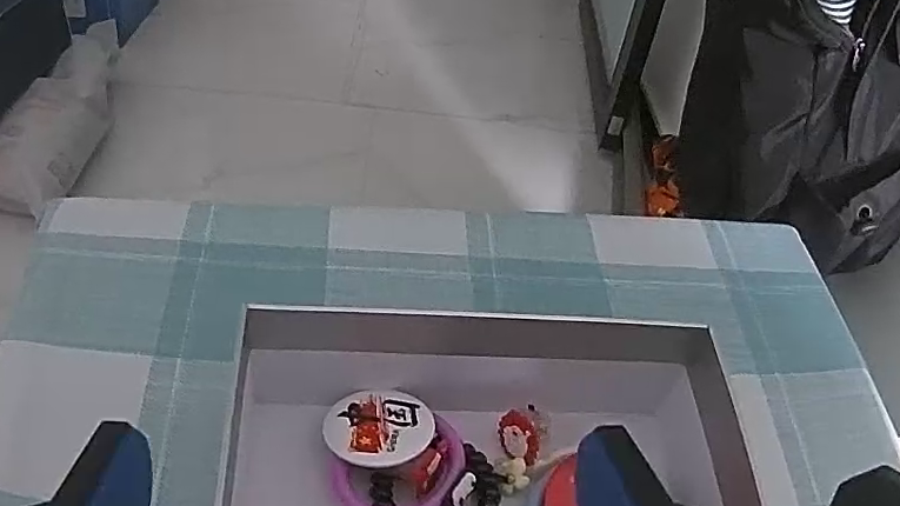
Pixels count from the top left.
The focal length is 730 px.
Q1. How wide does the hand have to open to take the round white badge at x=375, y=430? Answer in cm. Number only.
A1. 4.2

